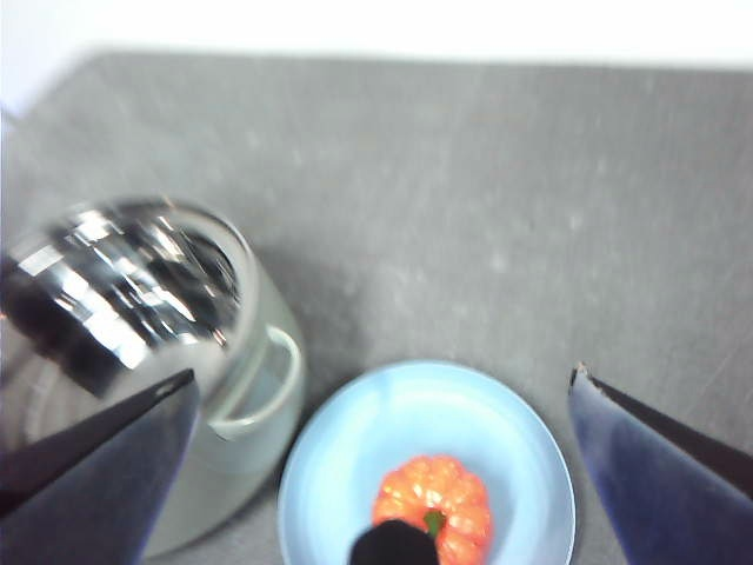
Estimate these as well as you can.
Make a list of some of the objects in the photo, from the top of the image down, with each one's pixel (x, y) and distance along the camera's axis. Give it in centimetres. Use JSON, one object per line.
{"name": "silver metal pot", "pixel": [110, 303], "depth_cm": 44.5}
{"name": "light blue plate", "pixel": [387, 417], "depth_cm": 42.1}
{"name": "orange pumpkin", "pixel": [437, 496], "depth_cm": 32.8}

